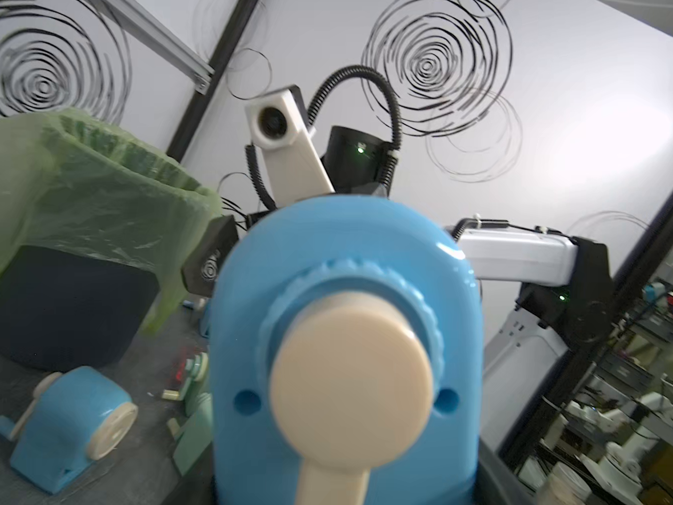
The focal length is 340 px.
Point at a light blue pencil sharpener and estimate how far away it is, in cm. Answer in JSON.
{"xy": [347, 318], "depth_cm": 5.8}
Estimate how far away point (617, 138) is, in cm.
68.7
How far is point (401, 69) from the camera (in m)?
0.758
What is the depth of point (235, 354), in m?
0.070
